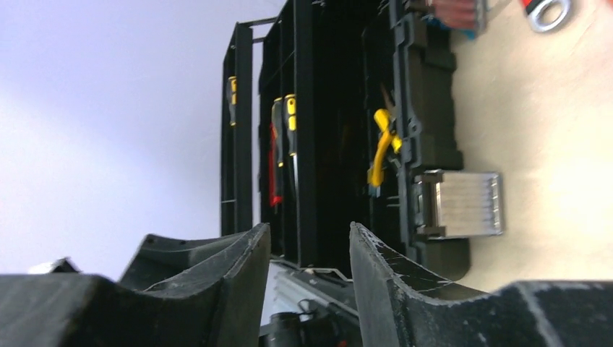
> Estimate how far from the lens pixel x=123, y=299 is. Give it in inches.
1.6 in
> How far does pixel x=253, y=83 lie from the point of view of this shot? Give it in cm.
54.0 cm
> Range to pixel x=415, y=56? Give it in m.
0.306 m
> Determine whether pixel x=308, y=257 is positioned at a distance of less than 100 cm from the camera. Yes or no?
Yes
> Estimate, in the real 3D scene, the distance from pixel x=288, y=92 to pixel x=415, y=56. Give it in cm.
19.9 cm
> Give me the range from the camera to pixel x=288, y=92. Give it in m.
0.452 m
